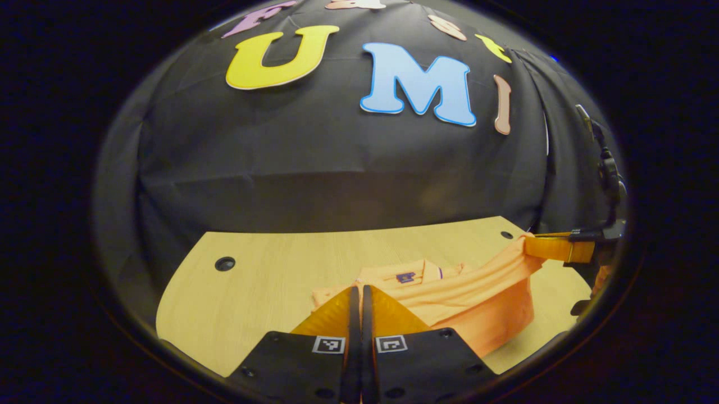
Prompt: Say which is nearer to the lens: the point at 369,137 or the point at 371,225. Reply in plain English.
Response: Pretty sure it's the point at 369,137.

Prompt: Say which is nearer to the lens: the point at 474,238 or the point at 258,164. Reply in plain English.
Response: Pretty sure it's the point at 258,164.

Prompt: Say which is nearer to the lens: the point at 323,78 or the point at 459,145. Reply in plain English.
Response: Pretty sure it's the point at 323,78.

